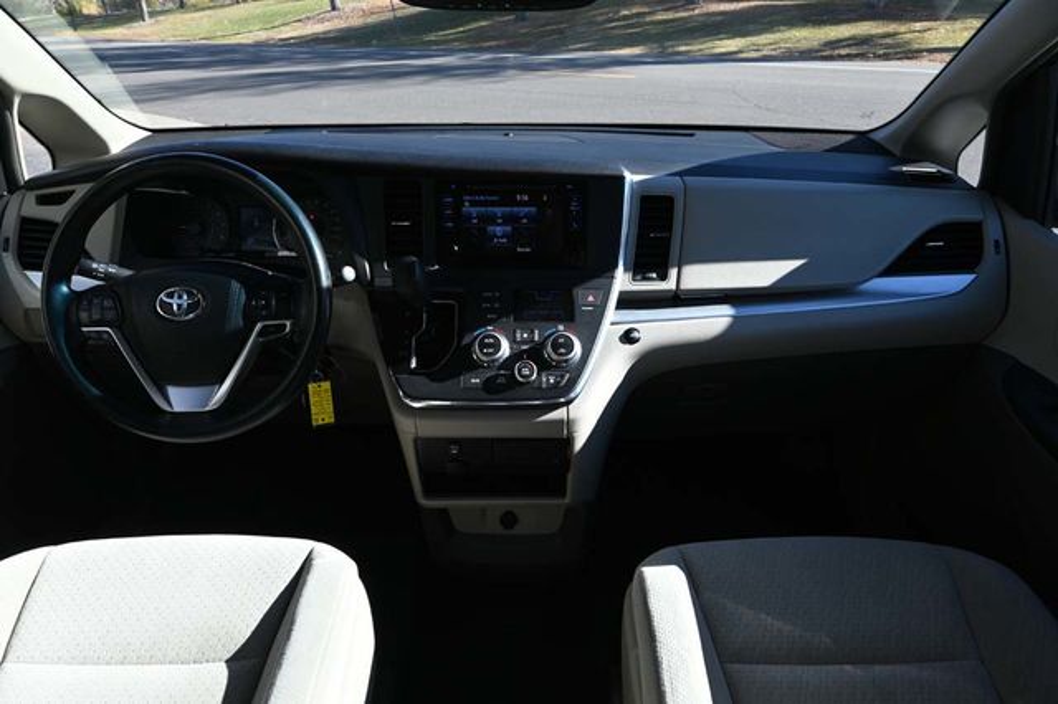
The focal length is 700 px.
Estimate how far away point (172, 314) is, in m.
0.91
